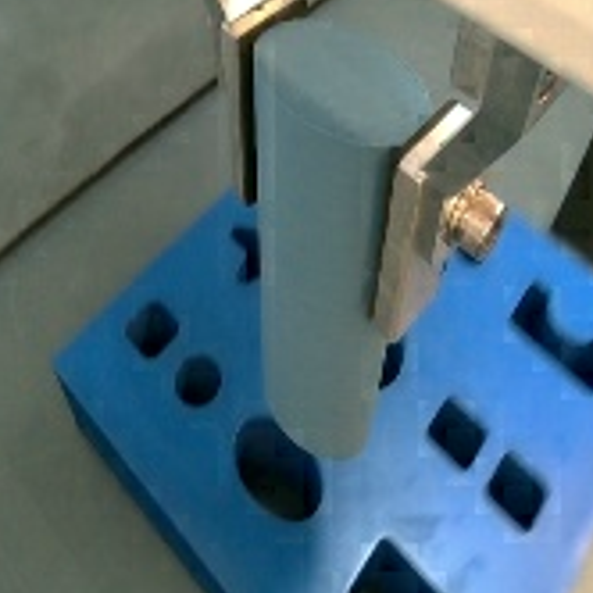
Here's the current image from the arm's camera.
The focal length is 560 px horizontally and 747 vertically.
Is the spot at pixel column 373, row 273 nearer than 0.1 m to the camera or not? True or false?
false

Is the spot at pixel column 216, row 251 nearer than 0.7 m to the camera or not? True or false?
true

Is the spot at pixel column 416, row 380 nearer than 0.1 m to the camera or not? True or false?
false

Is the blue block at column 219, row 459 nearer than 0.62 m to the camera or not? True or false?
true

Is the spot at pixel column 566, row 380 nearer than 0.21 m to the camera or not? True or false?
false

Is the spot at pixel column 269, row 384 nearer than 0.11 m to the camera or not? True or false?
false

